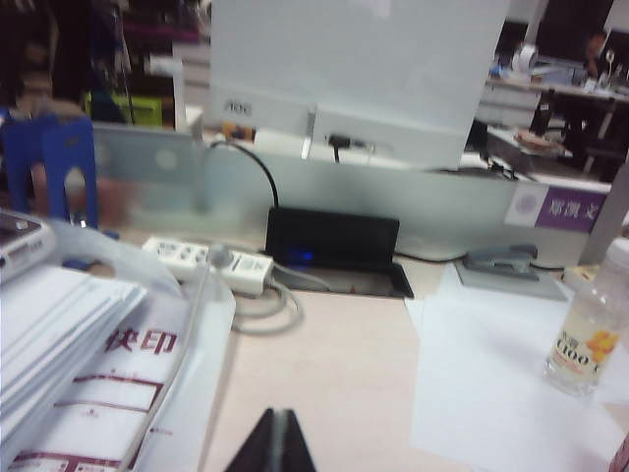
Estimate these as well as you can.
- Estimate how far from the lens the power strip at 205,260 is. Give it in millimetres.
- About 643 mm
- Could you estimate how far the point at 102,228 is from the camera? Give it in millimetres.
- About 770 mm
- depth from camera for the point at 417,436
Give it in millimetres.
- About 482 mm
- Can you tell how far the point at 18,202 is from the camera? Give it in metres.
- About 0.601 m
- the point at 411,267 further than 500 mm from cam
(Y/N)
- Y
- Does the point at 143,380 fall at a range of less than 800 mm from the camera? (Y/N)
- Y
